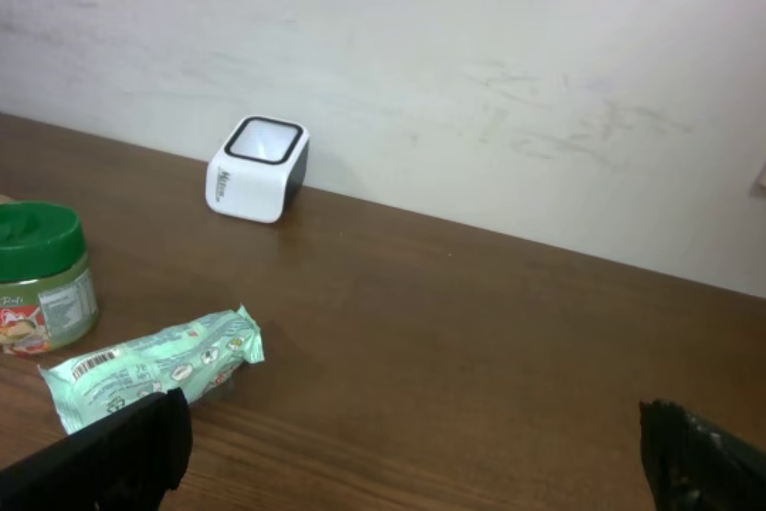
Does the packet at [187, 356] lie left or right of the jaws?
Going by the photo, left.
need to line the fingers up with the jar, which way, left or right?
Should be left.
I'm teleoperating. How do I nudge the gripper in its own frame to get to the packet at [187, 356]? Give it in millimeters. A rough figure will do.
The gripper should go 137 mm to the left, 106 mm down and 161 mm forward.
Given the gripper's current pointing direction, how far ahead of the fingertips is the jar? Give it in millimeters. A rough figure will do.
Roughly 173 mm.
